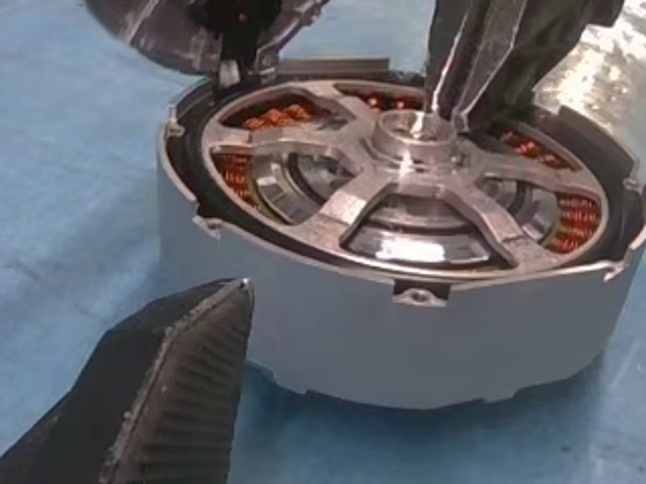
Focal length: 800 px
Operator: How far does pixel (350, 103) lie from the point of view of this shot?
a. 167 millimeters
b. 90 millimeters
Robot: a
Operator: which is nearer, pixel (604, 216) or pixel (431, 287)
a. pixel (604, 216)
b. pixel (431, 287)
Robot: b
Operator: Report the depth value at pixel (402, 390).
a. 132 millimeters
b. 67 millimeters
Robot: a
